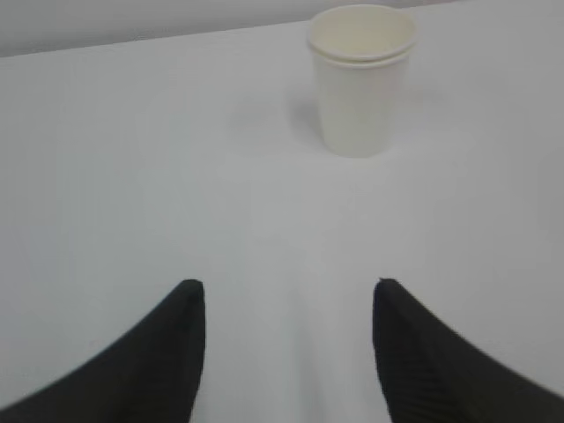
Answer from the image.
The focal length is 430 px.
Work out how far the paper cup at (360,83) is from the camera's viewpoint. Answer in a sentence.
That's 27.5 cm.

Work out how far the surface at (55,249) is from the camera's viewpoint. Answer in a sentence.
That's 28.2 cm.

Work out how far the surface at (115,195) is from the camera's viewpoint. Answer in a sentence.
That's 31.4 cm.

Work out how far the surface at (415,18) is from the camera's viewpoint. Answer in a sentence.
That's 48.1 cm.

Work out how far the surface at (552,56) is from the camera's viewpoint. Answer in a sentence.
That's 40.5 cm.

